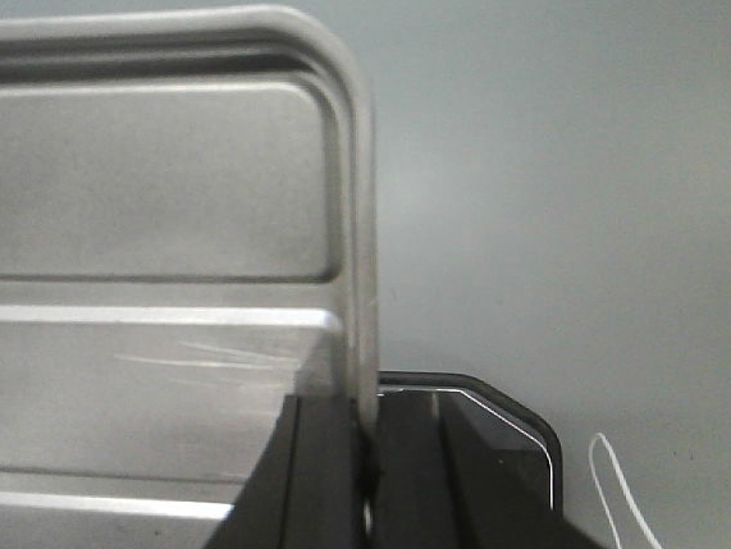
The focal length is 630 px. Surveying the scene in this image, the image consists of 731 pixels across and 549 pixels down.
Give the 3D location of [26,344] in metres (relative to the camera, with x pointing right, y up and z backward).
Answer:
(-0.076, -0.016, -0.142)

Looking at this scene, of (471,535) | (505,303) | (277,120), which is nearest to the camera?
(471,535)

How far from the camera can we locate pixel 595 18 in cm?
103.0

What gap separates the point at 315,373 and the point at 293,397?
18mm

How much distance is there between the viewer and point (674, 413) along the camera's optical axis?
1178mm

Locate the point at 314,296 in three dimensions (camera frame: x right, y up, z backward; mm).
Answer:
(-11, -5, -134)

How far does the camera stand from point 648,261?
35.88 inches

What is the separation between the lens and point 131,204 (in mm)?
129

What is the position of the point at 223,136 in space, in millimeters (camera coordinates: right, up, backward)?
(-28, 28, -125)

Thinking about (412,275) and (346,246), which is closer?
(346,246)

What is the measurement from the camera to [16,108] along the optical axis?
0.13 meters

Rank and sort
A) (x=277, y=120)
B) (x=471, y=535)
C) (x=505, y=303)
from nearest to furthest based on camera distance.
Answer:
1. (x=471, y=535)
2. (x=277, y=120)
3. (x=505, y=303)

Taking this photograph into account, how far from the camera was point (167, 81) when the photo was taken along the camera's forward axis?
12.4 cm

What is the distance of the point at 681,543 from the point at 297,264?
135.2 cm

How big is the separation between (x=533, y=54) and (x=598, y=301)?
1.311 feet

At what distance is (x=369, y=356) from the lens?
4.97 inches

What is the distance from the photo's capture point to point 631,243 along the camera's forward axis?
90.6cm

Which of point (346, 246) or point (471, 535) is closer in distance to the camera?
point (471, 535)

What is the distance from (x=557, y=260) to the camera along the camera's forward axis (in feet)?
2.98

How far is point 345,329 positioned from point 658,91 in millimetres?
944

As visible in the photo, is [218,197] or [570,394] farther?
[570,394]

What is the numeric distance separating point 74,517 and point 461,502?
10.5 cm

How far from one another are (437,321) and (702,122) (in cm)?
48.4
